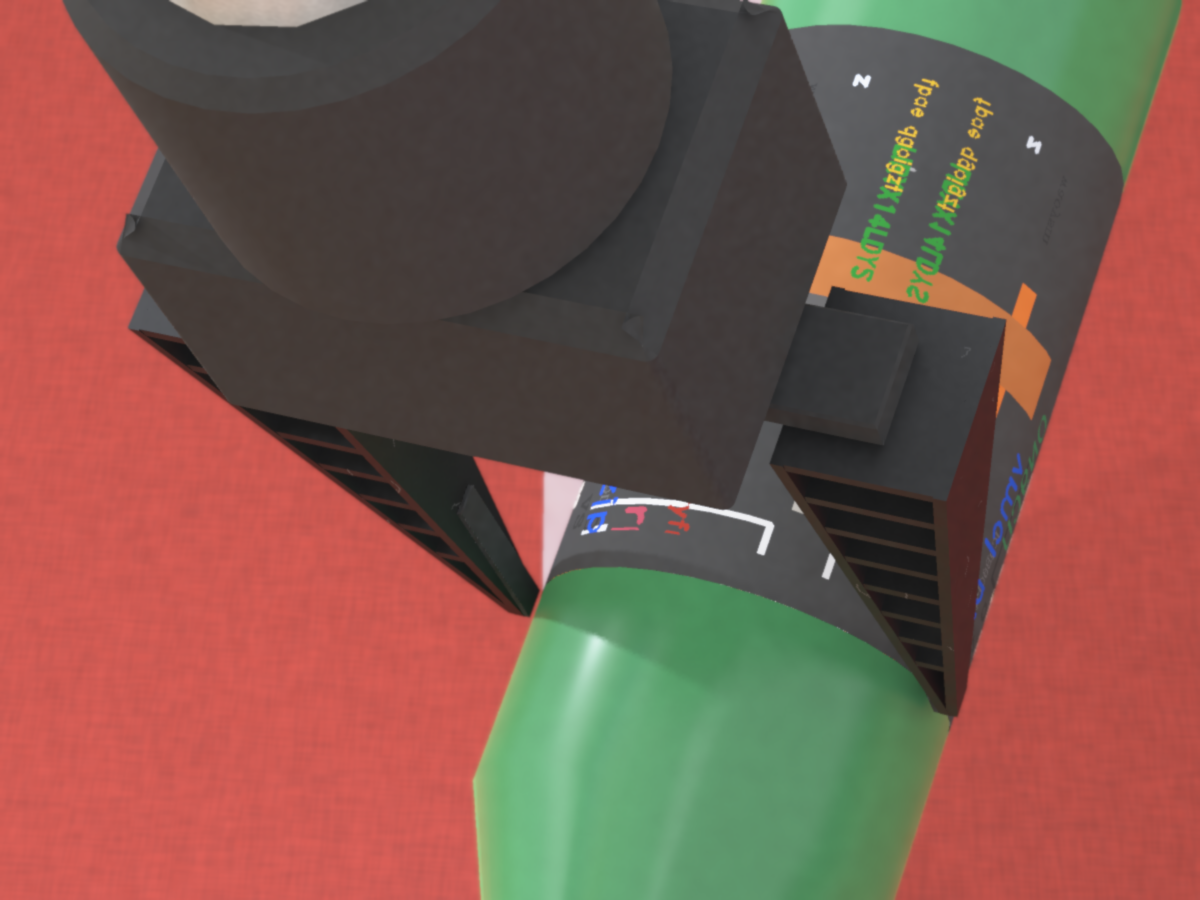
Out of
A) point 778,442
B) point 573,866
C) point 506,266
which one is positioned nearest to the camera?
point 506,266

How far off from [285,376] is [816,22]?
184 mm

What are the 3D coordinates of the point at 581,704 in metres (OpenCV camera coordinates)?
(-0.003, 0.043, 0.633)

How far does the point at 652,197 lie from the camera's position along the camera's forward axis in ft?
1.60

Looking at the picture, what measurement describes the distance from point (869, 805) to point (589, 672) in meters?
0.05

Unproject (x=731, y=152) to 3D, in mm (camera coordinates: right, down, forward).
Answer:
(17, -39, 494)

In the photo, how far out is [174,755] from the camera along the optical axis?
1.80m

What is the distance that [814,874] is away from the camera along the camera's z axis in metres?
0.63

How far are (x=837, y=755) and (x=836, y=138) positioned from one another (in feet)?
0.37

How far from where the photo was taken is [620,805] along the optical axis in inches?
24.55

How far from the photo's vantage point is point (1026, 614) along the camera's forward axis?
1.88 m

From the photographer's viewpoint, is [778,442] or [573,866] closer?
[778,442]

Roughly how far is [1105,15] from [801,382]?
0.18m

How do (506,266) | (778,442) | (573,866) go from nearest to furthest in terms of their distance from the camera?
(506,266), (778,442), (573,866)

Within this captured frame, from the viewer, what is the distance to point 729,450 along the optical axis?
20.33 inches

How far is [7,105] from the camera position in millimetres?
2134

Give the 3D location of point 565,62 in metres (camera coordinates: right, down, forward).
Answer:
(-0.004, -0.047, 0.458)

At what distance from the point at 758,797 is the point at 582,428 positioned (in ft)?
0.42

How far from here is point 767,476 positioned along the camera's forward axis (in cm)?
64.2

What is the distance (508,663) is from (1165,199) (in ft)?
1.64

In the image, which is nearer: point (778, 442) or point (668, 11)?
point (668, 11)

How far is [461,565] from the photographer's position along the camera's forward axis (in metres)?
0.66
